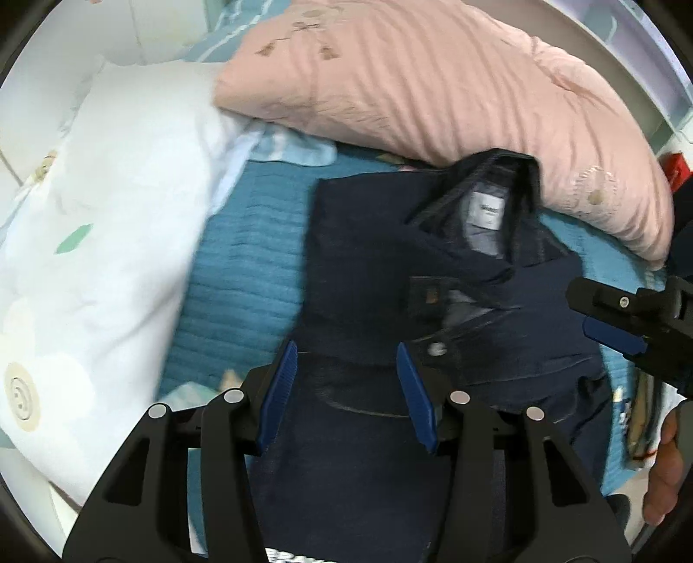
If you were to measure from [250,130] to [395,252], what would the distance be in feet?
0.89

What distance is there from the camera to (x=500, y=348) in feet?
0.94

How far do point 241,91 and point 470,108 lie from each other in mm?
283

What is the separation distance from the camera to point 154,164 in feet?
0.82

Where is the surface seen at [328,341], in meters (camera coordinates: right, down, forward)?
(-0.019, 0.062, 0.272)

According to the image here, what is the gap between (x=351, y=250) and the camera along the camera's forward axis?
31.3cm

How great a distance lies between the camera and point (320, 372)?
0.854 ft

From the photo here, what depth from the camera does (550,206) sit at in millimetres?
309

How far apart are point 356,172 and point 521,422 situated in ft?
1.19

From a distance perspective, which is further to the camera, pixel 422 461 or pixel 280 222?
pixel 280 222

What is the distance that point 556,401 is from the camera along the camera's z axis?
26.0cm

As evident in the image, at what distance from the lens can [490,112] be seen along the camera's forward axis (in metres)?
0.25

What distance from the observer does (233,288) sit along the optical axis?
29.1 centimetres

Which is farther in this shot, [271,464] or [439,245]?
[439,245]

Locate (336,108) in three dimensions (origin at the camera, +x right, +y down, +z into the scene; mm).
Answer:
(-11, -203, 262)

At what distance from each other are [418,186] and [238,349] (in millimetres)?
303
